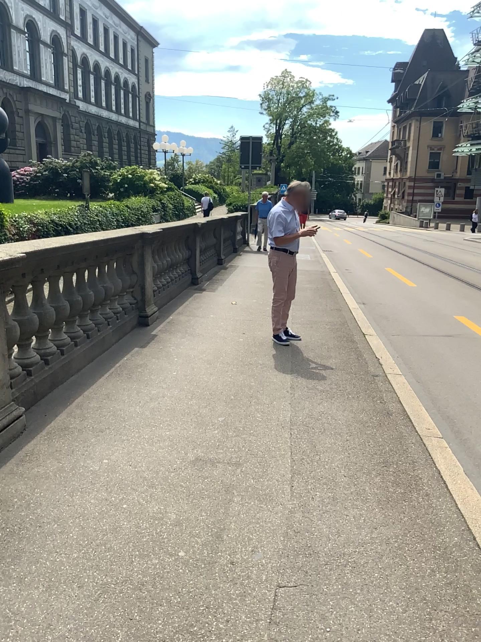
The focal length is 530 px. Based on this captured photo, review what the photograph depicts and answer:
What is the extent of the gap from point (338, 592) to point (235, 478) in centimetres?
89

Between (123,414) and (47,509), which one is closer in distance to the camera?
(47,509)

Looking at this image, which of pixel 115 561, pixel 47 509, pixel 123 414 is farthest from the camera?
pixel 123 414

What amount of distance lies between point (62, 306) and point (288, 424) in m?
1.89

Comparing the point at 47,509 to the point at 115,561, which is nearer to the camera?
the point at 115,561

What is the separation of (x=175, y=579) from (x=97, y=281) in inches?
125

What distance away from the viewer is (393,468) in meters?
3.01

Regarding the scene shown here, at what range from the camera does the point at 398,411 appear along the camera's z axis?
3.84 m

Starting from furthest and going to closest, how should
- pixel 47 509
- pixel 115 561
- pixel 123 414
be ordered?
pixel 123 414 → pixel 47 509 → pixel 115 561

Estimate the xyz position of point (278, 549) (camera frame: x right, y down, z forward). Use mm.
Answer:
(165, 1004, 2281)

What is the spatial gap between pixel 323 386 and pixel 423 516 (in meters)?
1.79

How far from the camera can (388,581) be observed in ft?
6.93

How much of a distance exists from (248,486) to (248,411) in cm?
99

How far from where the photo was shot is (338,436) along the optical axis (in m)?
3.40

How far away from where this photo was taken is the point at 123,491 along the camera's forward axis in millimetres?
2625

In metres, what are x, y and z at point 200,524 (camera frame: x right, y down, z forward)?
(-0.18, 0.95, 2.42)

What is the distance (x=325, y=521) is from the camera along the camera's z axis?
2498 millimetres

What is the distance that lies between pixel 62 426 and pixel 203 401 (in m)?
1.01

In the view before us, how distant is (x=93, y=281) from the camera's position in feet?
15.2

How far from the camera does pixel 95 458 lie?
292cm

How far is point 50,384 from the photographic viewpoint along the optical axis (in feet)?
12.5

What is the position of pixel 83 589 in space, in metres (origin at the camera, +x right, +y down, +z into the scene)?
(-0.58, 1.01, 1.97)
